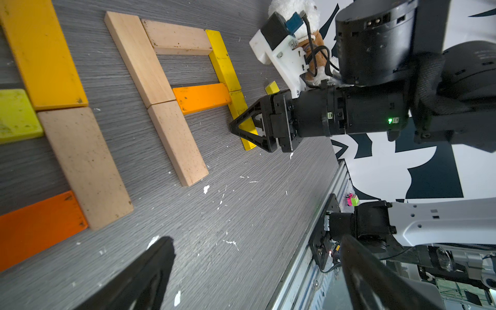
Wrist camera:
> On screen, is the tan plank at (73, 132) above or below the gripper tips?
above
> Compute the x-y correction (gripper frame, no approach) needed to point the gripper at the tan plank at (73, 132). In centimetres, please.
left 13.6 cm and up 3.9 cm
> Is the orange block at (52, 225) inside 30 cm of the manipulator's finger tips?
yep
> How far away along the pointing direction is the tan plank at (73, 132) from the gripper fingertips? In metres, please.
about 0.060 m
